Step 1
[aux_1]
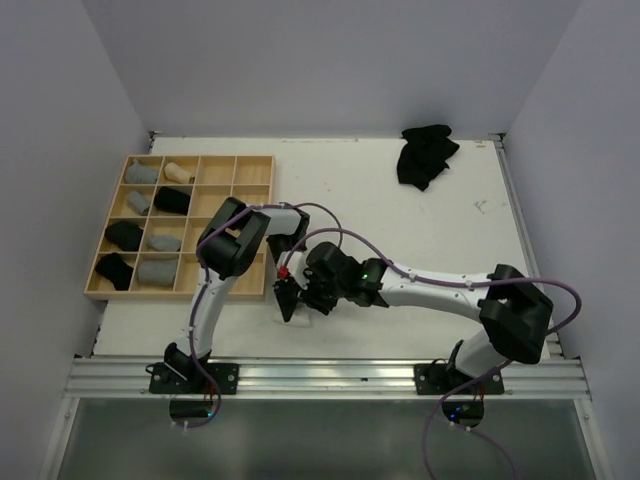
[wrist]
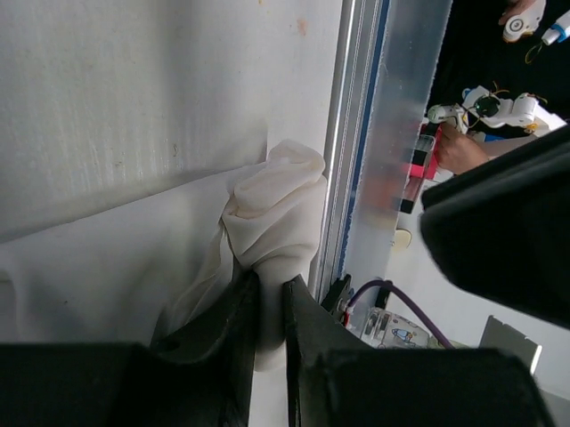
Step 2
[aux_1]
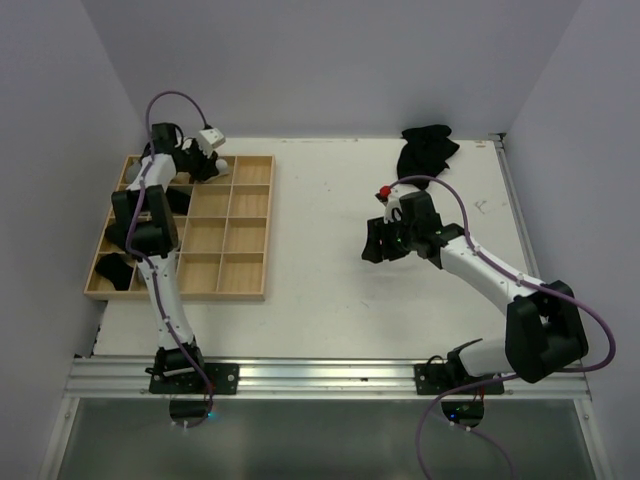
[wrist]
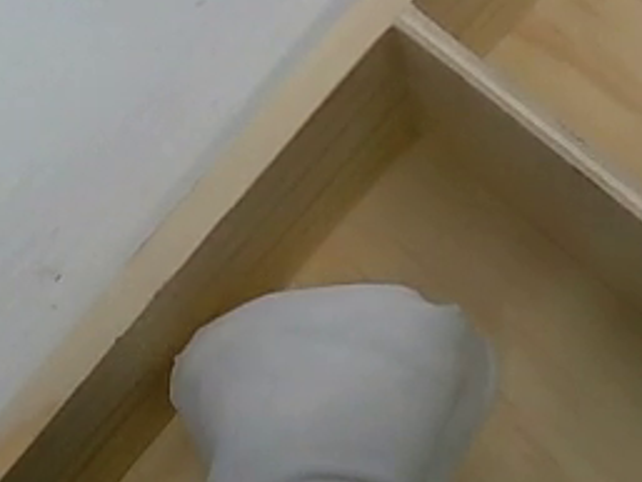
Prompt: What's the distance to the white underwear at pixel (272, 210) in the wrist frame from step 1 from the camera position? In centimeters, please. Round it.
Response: 12

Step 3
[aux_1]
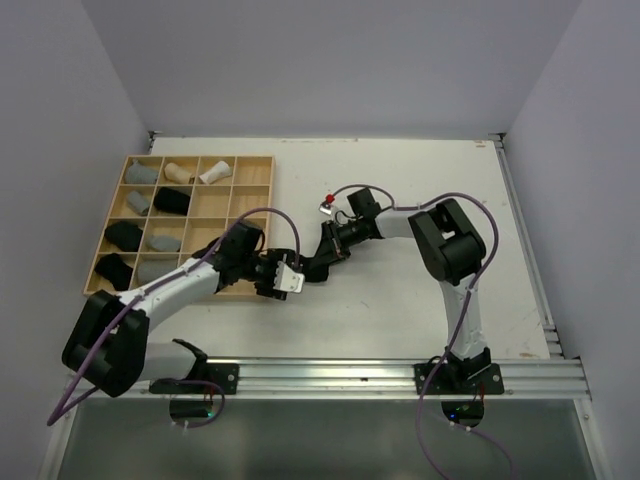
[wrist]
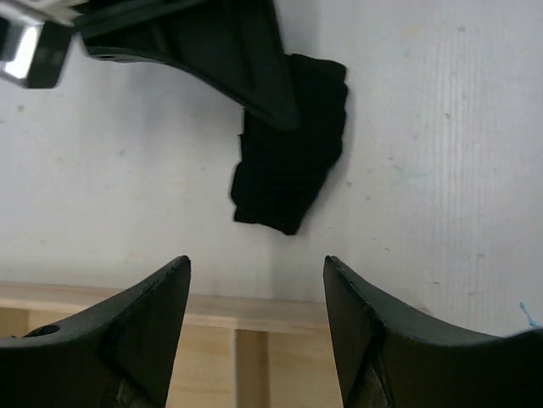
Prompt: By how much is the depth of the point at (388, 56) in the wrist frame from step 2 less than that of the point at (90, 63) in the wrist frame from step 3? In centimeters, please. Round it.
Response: 15

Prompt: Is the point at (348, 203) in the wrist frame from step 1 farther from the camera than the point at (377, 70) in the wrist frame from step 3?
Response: Yes.

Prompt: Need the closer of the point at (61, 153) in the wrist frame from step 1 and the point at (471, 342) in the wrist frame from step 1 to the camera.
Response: point at (61, 153) in the wrist frame from step 1

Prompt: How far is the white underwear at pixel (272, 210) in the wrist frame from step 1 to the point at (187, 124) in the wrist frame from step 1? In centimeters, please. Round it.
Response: 4

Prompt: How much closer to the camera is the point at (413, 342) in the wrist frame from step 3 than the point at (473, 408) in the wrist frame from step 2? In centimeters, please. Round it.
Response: 9

